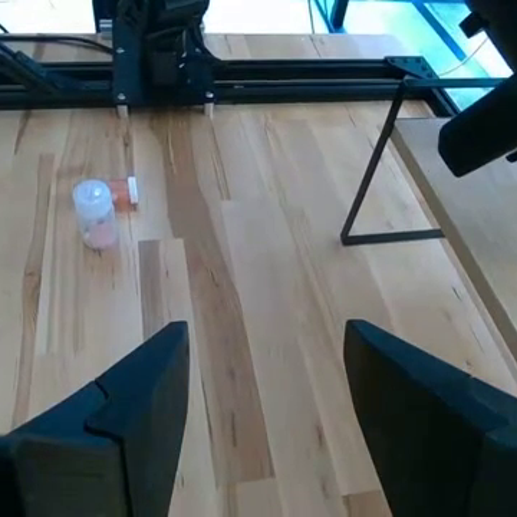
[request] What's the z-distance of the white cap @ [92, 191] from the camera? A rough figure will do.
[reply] That's 41 centimeters.
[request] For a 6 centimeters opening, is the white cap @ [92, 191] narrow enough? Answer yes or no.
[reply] Yes
